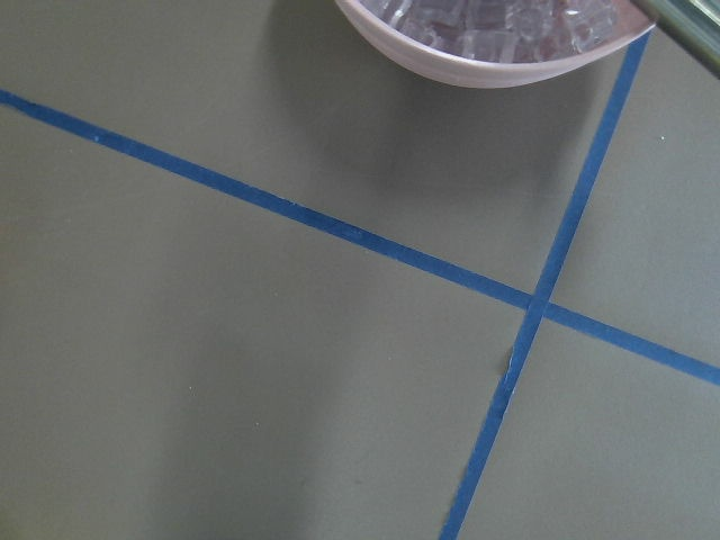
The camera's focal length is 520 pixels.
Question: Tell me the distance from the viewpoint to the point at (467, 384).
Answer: 31.6 cm

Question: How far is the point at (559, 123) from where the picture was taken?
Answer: 31.9 cm

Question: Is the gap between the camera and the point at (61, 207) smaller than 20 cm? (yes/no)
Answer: no

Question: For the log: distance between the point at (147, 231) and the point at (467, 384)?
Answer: 21.5 cm

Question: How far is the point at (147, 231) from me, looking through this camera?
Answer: 31.6 cm

